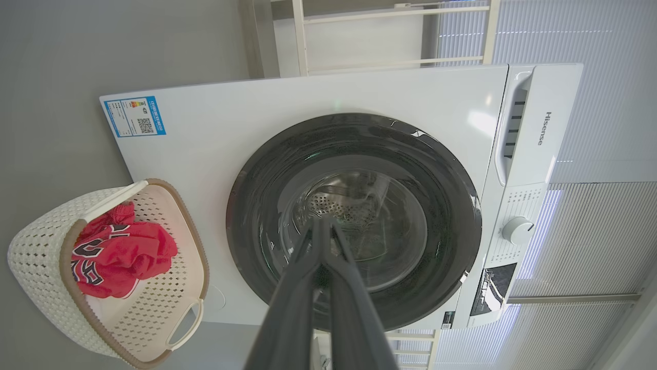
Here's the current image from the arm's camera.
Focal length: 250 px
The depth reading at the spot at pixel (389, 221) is 518 millimeters.
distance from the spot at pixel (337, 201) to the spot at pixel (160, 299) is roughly 413 millimeters
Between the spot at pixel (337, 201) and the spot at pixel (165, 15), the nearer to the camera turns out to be the spot at pixel (337, 201).
